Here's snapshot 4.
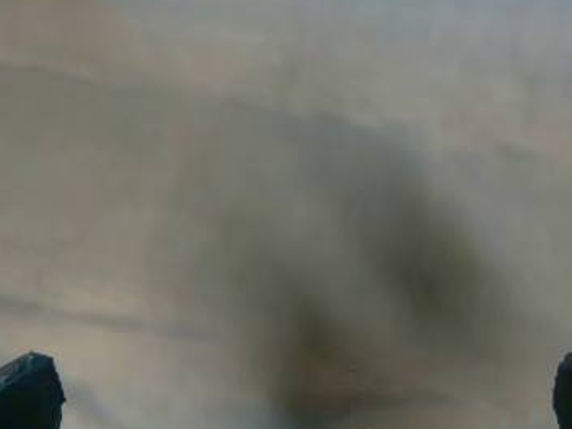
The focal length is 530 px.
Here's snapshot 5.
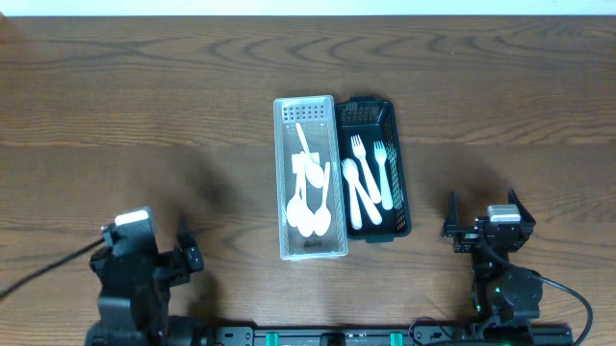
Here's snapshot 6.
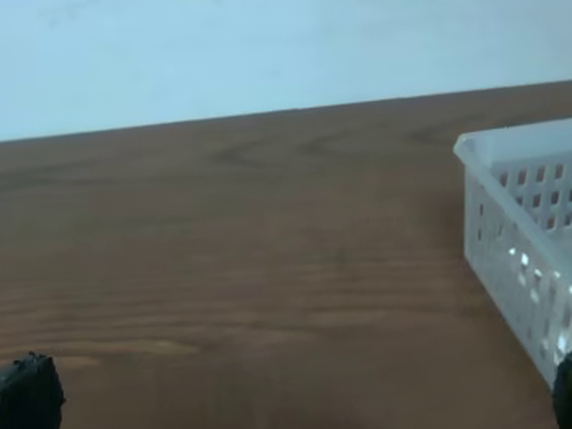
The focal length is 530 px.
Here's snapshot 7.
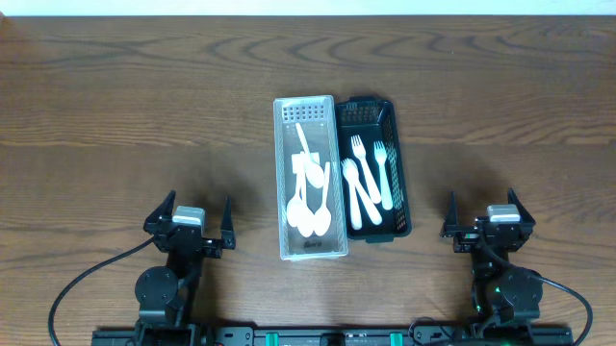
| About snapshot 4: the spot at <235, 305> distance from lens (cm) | 33 |
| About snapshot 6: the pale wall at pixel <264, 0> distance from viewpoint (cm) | 54 |
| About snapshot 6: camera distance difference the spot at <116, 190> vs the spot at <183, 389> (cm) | 19 |
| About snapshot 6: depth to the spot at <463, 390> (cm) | 28 |
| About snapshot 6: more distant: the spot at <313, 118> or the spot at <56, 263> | spot at <313, 118> |
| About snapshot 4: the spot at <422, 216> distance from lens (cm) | 35 |
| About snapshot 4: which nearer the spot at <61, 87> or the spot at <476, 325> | spot at <476, 325> |
